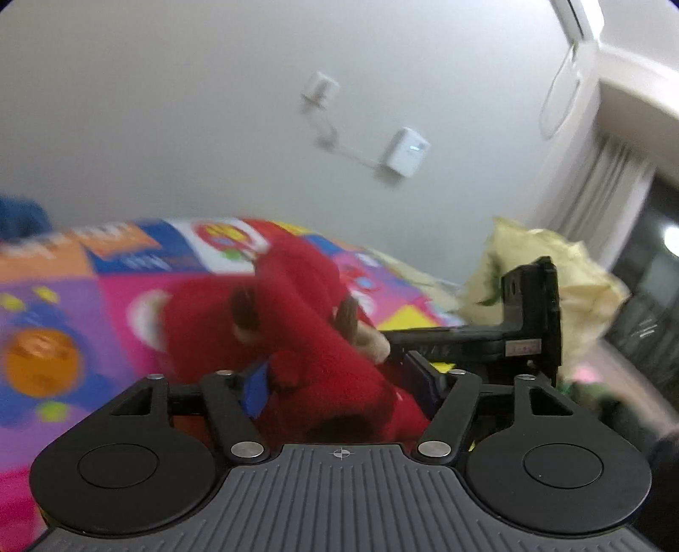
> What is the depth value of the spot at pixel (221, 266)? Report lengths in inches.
20.2
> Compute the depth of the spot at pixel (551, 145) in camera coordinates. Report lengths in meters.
1.501
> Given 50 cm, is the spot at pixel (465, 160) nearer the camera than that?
No
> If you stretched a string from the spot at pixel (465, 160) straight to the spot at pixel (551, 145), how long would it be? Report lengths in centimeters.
84.7
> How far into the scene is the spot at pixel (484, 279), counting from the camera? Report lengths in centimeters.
104.7
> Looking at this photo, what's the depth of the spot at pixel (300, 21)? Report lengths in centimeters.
66.7
